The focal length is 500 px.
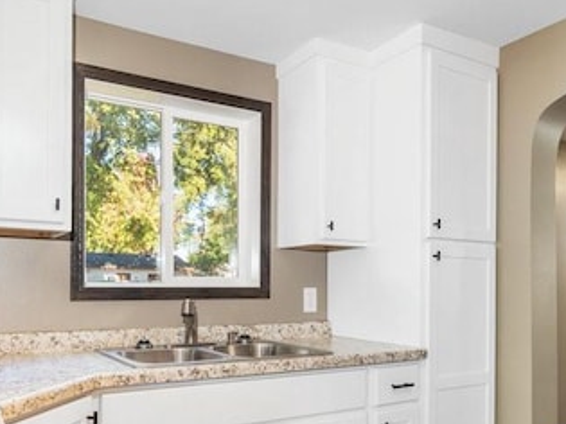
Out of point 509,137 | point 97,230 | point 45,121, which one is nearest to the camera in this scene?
point 45,121

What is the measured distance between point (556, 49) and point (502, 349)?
4.58 ft

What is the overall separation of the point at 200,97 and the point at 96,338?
4.08 ft

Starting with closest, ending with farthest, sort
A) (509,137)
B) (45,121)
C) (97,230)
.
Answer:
(45,121)
(97,230)
(509,137)

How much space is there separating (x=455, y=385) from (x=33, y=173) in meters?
2.03

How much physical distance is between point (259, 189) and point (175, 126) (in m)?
0.53

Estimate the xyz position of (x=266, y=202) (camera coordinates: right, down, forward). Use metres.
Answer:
(-0.10, -0.04, 2.63)

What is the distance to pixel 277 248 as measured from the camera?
8.65ft

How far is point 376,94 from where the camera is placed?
2669 mm

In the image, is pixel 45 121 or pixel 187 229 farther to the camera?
pixel 187 229

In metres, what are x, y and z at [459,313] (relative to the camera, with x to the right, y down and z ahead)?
(0.80, 0.49, 2.41)

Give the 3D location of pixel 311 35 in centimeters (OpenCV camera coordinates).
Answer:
(11, -81, 250)

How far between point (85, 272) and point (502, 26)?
218 cm

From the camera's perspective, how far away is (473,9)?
7.83 ft

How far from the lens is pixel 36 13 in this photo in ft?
5.89

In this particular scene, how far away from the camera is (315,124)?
2503 mm

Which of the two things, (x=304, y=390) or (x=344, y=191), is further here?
(x=344, y=191)

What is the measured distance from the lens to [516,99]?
2.66 meters

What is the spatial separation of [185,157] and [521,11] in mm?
1616

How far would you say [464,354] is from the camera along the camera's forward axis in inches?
94.6

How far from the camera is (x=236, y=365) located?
1693mm

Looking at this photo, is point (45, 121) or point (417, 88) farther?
point (417, 88)

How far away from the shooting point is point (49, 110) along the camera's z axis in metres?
1.78
